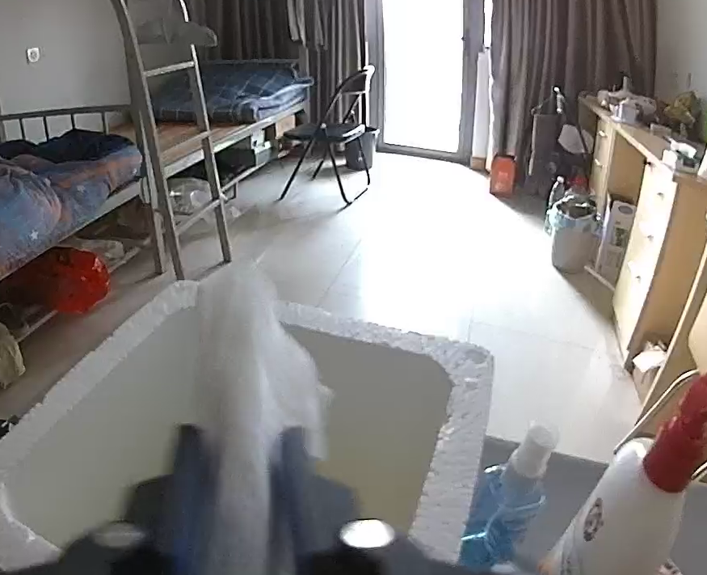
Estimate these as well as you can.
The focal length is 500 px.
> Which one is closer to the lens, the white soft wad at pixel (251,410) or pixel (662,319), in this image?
I'd say the white soft wad at pixel (251,410).
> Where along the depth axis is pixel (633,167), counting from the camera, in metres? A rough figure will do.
Roughly 2.06 m from the viewpoint.
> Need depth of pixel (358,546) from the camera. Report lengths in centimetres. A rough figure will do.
7 cm or so.
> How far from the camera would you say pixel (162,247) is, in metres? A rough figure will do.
Pixel (162,247) sits about 2.00 m away.
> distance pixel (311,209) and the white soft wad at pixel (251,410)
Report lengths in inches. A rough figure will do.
About 105 in, straight-line.
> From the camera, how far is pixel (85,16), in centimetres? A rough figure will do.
It's 233 cm away.
